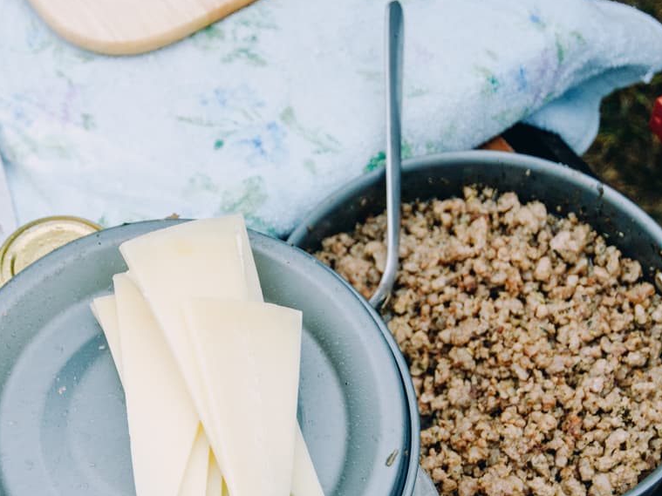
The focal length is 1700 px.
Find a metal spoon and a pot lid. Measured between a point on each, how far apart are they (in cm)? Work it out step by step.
Metal spoon: pixel (391, 154), depth ≈ 79.3 cm
Pot lid: pixel (80, 468), depth ≈ 63.1 cm
Difference in the image plane ≈ 18.9 cm
Depth difference = 79.3 - 63.1 = 16.2 cm
Distance = √(difference in the image plane² + depth difference²) = √(18.9² + 16.2²) = 24.9 cm
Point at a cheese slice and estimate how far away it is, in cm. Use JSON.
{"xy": [251, 419], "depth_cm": 61.6}
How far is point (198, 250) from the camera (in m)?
0.648
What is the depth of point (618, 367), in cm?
75.5
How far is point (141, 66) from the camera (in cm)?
84.0
